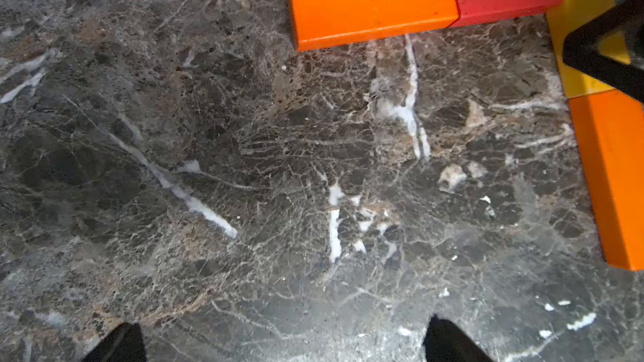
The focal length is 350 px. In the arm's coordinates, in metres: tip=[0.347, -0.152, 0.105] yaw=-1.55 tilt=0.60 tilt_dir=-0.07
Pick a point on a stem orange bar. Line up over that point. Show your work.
Stem orange bar: pixel (622, 182)
Where the gripper would land: (269, 264)
Gap right in the picture ≈ 0.190 m
Gap up in the picture ≈ 0.039 m
Picture right, in the arm's axes = (cos(yaw), sin(yaw)) = (cos(-1.55), sin(-1.55)) = (0.021, -1.000)
Picture up, in the arm's axes = (-sin(yaw), cos(yaw)) = (1.000, 0.021)
Move = gap right * picture right + gap up * picture up = 0.190 * (0.021, -1.000) + 0.039 * (1.000, 0.021) = (0.043, -0.189) m
New position = tip + move = (0.347, -0.152) + (0.043, -0.189) = (0.390, -0.341) m
Distance to move = sqrt(0.043^2 + (-0.189)^2) = 0.194 m
Lined up before moving (within 0.02 m)? 0.194 >= 0.02, so no
